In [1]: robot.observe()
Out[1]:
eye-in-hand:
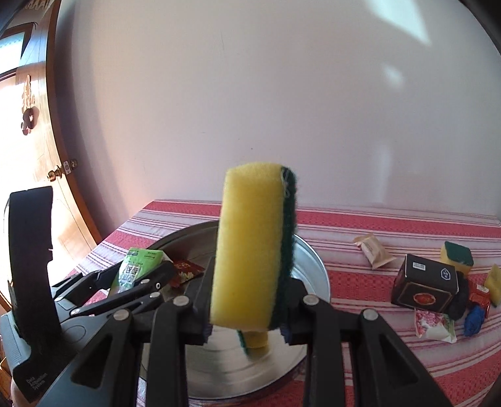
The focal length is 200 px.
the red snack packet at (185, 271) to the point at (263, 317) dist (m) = 0.231
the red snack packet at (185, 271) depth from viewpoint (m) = 0.266
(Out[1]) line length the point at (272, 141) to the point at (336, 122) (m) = 0.146
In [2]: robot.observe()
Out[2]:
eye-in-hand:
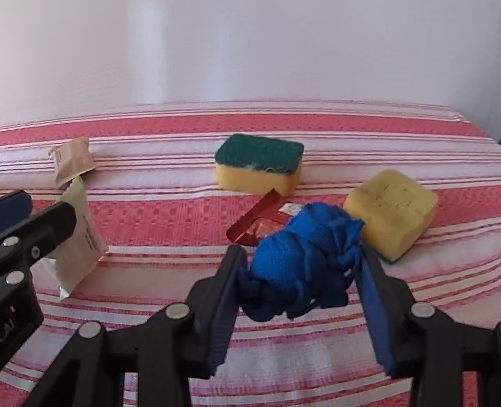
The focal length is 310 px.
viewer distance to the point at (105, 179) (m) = 0.264
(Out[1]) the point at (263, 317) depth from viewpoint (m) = 0.065
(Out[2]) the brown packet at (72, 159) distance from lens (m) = 0.259
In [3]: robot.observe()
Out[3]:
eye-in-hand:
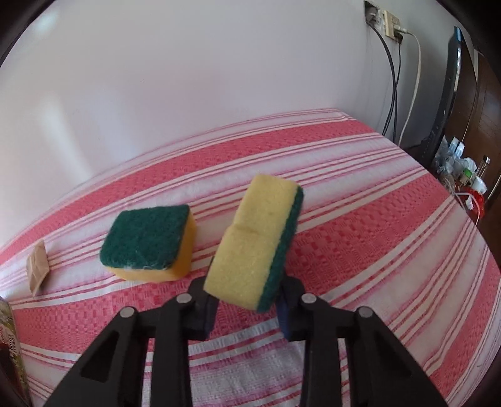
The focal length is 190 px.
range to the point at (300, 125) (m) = 0.268
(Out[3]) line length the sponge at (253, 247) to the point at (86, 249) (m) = 0.185
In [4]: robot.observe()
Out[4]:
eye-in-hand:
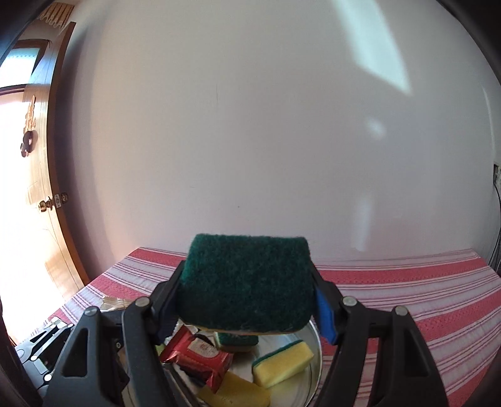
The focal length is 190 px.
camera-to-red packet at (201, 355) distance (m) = 0.160
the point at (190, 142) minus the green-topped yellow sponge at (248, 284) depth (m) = 0.331
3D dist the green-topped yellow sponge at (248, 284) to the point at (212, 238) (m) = 0.034
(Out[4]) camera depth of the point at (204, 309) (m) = 0.083
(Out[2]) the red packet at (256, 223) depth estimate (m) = 0.193
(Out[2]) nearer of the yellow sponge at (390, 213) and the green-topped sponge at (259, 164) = yellow sponge
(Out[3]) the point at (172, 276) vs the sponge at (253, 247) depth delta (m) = 0.039
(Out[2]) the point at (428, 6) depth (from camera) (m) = 0.330
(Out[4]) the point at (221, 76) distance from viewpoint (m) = 0.350
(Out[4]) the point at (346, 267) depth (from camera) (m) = 0.385
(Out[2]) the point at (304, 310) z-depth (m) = 0.102
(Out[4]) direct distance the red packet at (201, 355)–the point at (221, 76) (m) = 0.495
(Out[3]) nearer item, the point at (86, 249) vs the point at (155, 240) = point at (155, 240)
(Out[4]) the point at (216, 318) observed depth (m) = 0.080
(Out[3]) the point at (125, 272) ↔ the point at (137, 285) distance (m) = 0.020
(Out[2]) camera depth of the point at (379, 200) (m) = 0.198
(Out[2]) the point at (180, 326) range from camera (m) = 0.076
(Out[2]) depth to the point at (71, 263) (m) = 0.150
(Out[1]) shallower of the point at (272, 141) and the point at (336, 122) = point at (336, 122)
